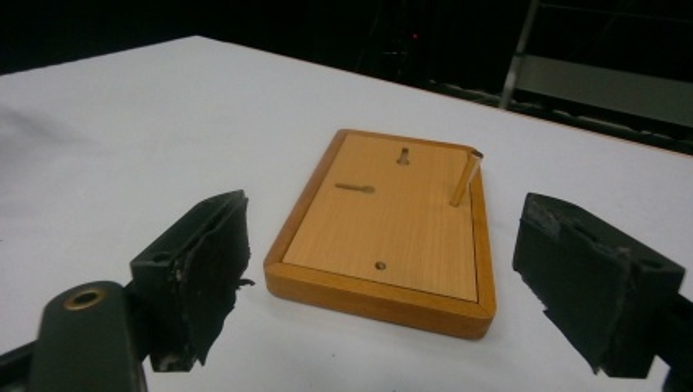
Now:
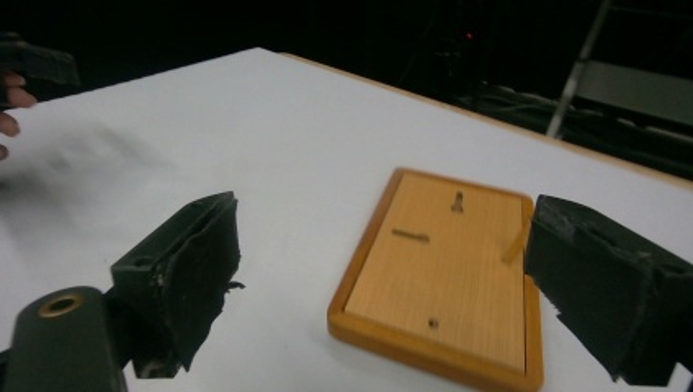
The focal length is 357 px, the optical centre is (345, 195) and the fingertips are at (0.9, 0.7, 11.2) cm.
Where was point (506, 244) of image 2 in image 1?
[452, 189]
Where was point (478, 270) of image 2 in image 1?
[425, 214]
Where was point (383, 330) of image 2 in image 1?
[325, 277]
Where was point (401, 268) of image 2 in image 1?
[344, 218]
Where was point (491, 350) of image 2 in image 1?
[441, 284]
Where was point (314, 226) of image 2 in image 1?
[253, 190]
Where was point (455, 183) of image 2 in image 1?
[400, 140]
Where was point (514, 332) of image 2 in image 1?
[464, 266]
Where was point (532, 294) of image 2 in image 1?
[481, 231]
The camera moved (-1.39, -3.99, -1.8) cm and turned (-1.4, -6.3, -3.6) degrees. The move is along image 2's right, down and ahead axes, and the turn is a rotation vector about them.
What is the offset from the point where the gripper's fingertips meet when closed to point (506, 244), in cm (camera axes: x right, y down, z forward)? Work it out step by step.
Same point in image 1: (452, 189)
Lens distortion: small
With the camera's turn undone = (452, 189) rotated by (1.4, 6.3, 3.6) degrees = (497, 188)
Shift in y = 188 - 244 = -56 px
Pixels from centre = 188 - 195 = -7 px
Depth = (focal length * move down - pixels from centre * move ahead) / shift = (357 * (-3.99) - (-7) * (-1.8)) / (-56) = (-1424.43 - 12.6) / (-56) = -1437.03 / (-56) = 25.7 cm
Right of the camera = (x - centre x) * depth / focal length = (506 - 345) * 25.7 / 357 = 11.6 cm
Down from the camera = (y - centre y) * depth / focal length = (244 - 195) * 25.7 / 357 = 3.5 cm
Offset = (right, down, depth) - fingertips = (11.6, 3.5, 25.7) - (0.9, 0.7, 11.2) = (10.7, 2.8, 14.5) cm
Between the fingers? no
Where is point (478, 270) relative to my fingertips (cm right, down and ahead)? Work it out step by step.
Same point in image 1: (425, 214)
Lens distortion: small
With the camera's turn undone = (425, 214) rotated by (1.4, 6.3, 3.6) degrees = (466, 212)
Shift in y = 212 - 270 = -58 px
Pixels from centre = 212 - 195 = 17 px
Depth = (focal length * move down - pixels from centre * move ahead) / shift = (357 * (-3.99) - 17 * (-1.8)) / (-58) = (-1424.43 - (-30.6)) / (-58) = -1393.83 / (-58) = 24.0 cm
Right of the camera = (x - centre x) * depth / focal length = (478 - 345) * 24.0 / 357 = 8.9 cm
Down from the camera = (y - centre y) * depth / focal length = (270 - 195) * 24.0 / 357 = 5.0 cm
Offset = (right, down, depth) - fingertips = (8.9, 5.0, 24.0) - (0.9, 0.7, 11.2) = (8.0, 4.3, 12.8) cm
Between the fingers? no
